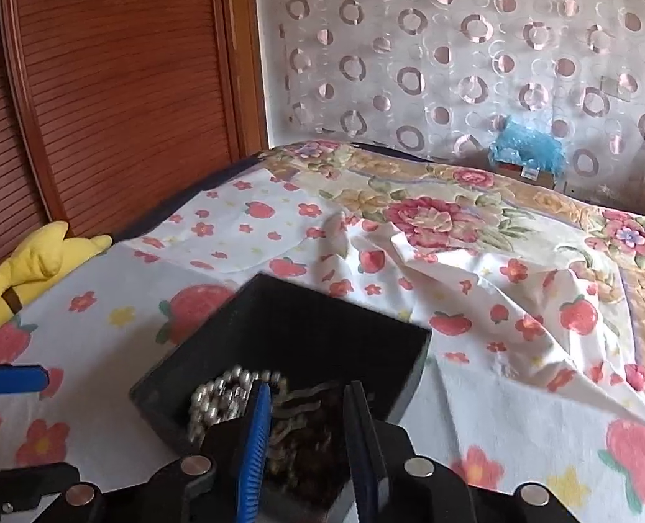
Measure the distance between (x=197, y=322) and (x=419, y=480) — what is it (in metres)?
0.273

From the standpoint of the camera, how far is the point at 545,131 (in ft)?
5.251

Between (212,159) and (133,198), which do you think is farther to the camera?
(212,159)

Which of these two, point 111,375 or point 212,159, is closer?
point 111,375

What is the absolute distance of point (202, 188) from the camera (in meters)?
1.047

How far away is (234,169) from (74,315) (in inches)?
37.38

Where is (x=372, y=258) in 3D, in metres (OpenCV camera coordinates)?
(0.110, -0.008, 0.841)

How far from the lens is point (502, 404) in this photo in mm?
230

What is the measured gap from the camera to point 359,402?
10.5 centimetres

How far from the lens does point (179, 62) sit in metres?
0.980

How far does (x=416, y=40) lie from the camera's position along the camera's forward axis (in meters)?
1.649

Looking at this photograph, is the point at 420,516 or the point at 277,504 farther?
the point at 277,504

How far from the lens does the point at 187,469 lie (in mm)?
68

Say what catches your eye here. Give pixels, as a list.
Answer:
- darker chain (302, 439)

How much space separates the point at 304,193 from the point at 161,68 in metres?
0.570

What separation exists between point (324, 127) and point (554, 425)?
2.141m

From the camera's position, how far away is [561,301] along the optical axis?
0.592 metres

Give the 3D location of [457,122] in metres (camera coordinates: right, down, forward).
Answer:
(0.690, -0.726, 1.799)
